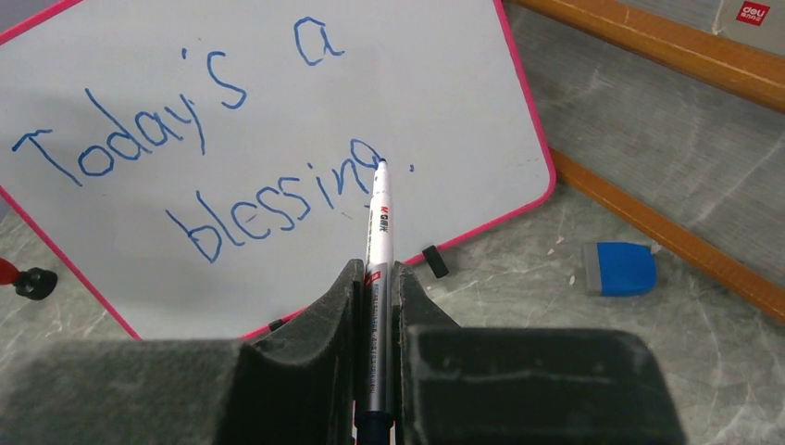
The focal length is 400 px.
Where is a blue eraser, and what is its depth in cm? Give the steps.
Location: (619, 261)
Endpoints: (586, 269), (655, 269)
Apparent span = 655 - 586 = 69 px
True span ≈ 5.3 cm
Depth = focal length * true span / apparent span = 400 * 5.3 / 69 = 30.7 cm
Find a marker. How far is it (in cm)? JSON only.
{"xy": [374, 398], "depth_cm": 10.0}
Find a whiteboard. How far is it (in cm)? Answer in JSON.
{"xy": [205, 116], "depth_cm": 31.2}
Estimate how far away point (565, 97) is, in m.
0.442
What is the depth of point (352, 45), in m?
0.304
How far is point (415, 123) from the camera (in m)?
0.330
